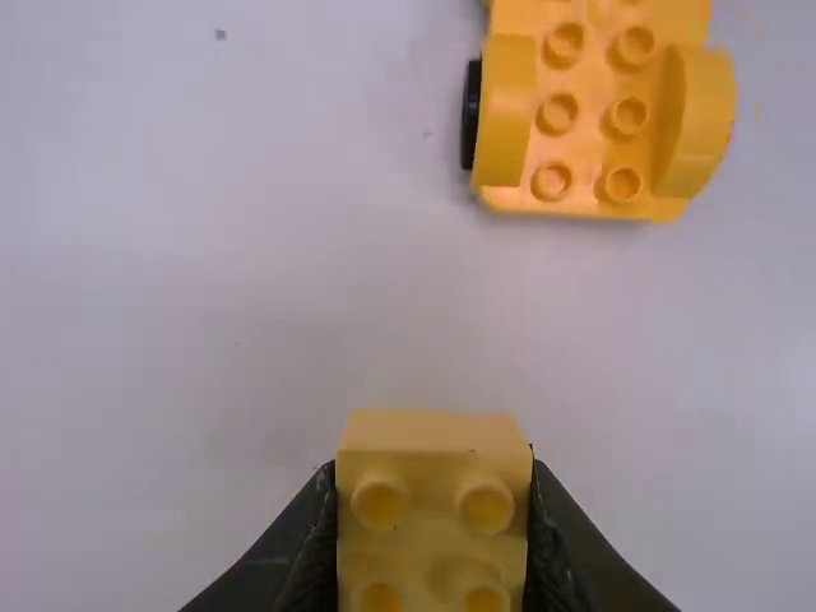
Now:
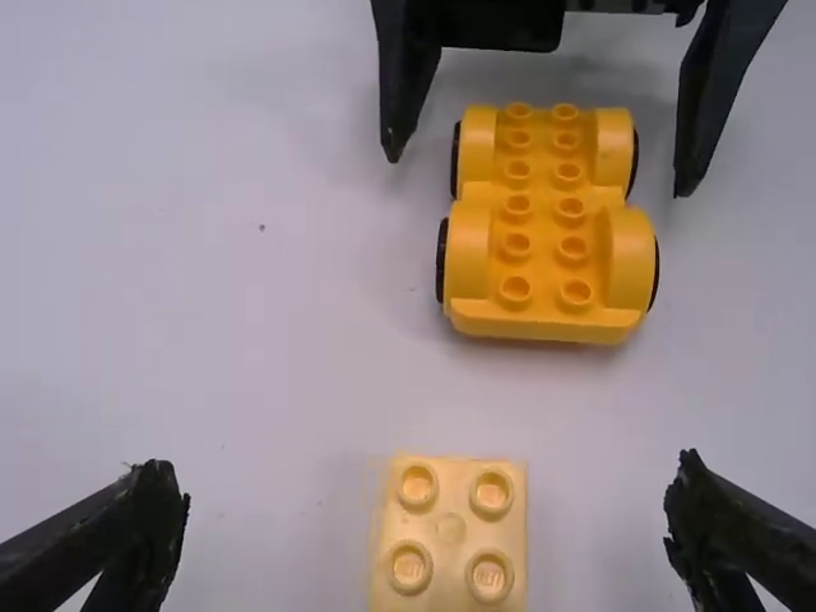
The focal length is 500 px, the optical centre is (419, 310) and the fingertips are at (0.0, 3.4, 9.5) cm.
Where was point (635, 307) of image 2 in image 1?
[688, 196]
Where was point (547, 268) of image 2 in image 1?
[593, 140]
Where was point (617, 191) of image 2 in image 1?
[700, 21]
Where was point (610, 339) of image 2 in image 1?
[649, 219]
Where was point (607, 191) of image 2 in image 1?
[687, 19]
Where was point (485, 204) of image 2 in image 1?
[528, 47]
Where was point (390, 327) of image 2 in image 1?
[408, 188]
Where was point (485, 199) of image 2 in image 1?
[528, 38]
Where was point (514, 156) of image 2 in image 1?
out of view
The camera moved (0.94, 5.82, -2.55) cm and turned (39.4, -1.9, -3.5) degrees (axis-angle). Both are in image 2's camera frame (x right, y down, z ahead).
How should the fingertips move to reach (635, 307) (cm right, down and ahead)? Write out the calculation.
Same point in image 1: (688, 196)
Lens distortion: small
With the camera's turn undone = (688, 196) rotated by (-39.4, 1.9, 3.5) degrees = (735, 582)
Disparity in y = 582 - 307 = 275 px
Pixels from centre = 582 - 310 = 272 px
Depth = (focal length · move down - pixels from centre · move ahead) / disparity = (500 · 5.82 - 272 · (-2.55)) / 275 = (2910 - (-693.6)) / 275 = 3603.6 / 275 = 13.1 cm
Right of the camera = (x - centre x) · depth / focal length = (635 - 419) · 13.1 / 500 = 5.7 cm
Down from the camera = (y - centre y) · depth / focal length = (307 - 310) · 13.1 / 500 = -0.1 cm
From the fingertips = (right, down, depth) - fingertips = (5.7, -0.1, 13.1) - (0.0, 3.4, 9.5) = (5.7, -3.5, 3.6) cm
Between the fingers? no
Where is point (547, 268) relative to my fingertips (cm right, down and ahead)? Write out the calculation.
Same point in image 1: (593, 140)
Lens distortion: small
With the camera's turn undone = (593, 140) rotated by (-39.4, 1.9, 3.5) degrees = (615, 510)
Disparity in y = 510 - 268 = 242 px
Pixels from centre = 510 - 310 = 200 px
Depth = (focal length · move down - pixels from centre · move ahead) / disparity = (500 · 5.82 - 200 · (-2.55)) / 242 = (2910 - (-510)) / 242 = 3420 / 242 = 14.1 cm
Right of the camera = (x - centre x) · depth / focal length = (547 - 419) · 14.1 / 500 = 3.6 cm
Down from the camera = (y - centre y) · depth / focal length = (268 - 310) · 14.1 / 500 = -1.2 cm
From the fingertips = (right, down, depth) - fingertips = (3.6, -1.2, 14.1) - (0.0, 3.4, 9.5) = (3.6, -4.6, 4.6) cm
Between the fingers? no
